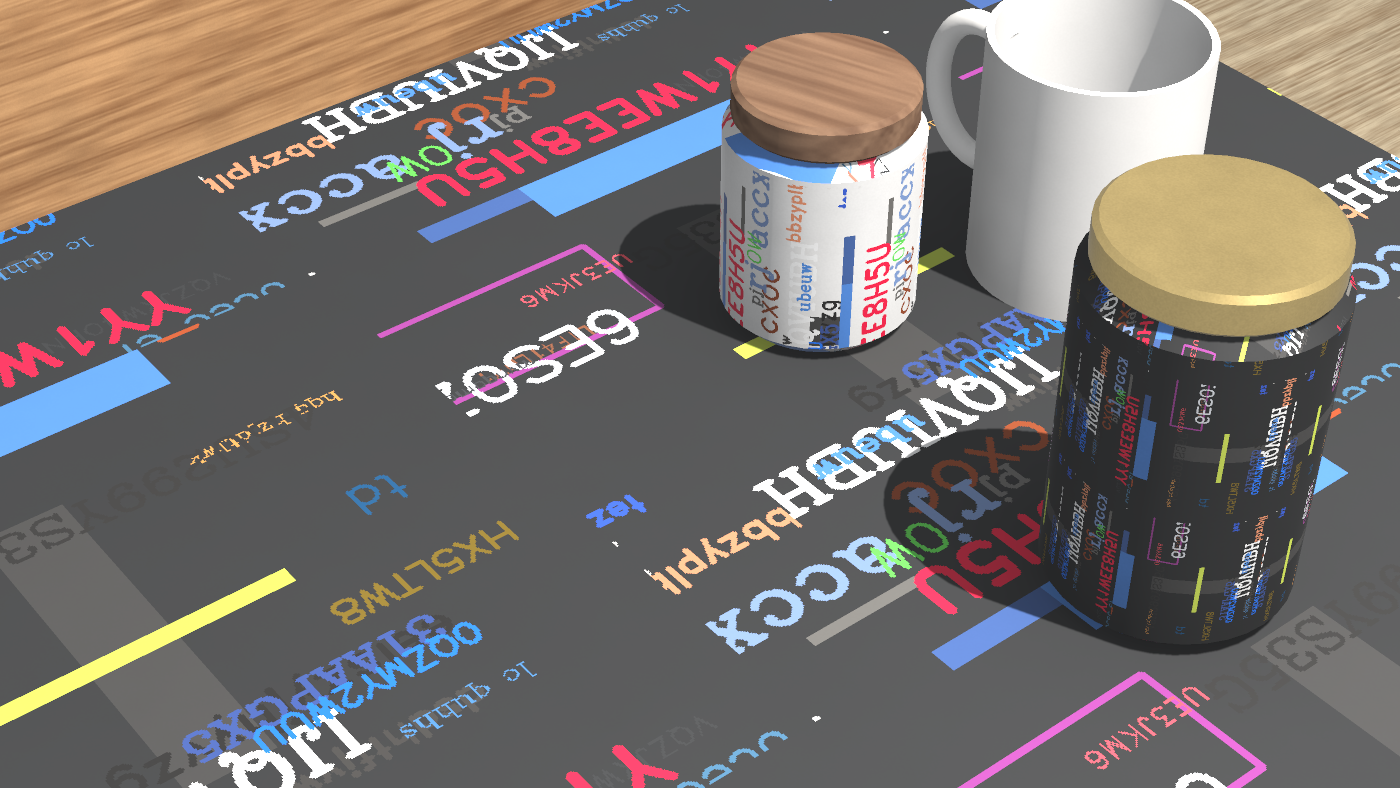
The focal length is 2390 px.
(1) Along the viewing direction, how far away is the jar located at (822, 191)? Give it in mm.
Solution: About 847 millimeters
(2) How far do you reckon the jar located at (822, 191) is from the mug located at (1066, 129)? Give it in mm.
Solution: About 94 millimeters
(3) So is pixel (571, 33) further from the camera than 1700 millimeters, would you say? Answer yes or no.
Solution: No
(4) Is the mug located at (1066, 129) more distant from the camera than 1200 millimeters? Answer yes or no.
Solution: No
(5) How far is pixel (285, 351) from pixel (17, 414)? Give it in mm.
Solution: About 100 millimeters
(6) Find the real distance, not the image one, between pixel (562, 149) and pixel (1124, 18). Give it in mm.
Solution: About 241 millimeters
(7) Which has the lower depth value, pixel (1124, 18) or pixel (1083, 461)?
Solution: Pixel (1083, 461)
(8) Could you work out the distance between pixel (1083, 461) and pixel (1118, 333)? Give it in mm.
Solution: About 55 millimeters
